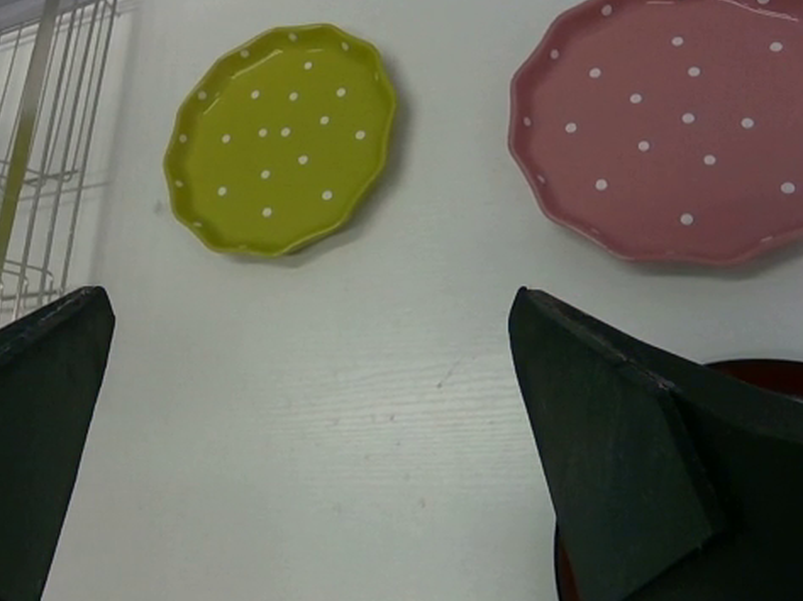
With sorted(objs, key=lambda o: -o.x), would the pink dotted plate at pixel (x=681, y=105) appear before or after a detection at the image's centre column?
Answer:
before
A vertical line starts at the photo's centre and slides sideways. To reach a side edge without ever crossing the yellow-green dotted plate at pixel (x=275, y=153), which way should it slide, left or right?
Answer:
right
